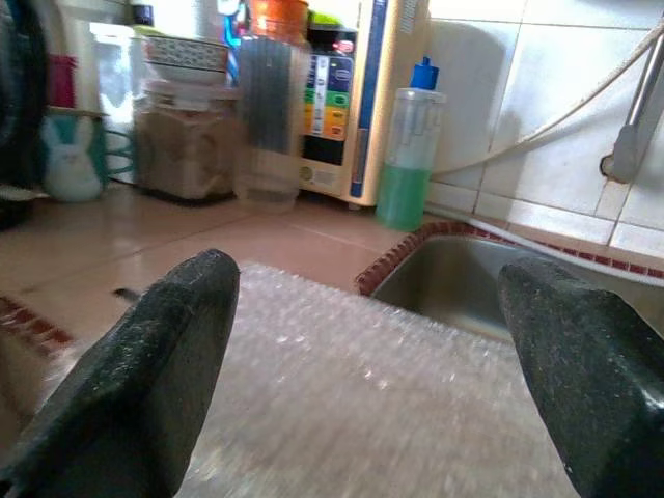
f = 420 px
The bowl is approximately 4.7cm in width.
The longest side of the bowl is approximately 9.5cm.
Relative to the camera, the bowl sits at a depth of 48.7cm.
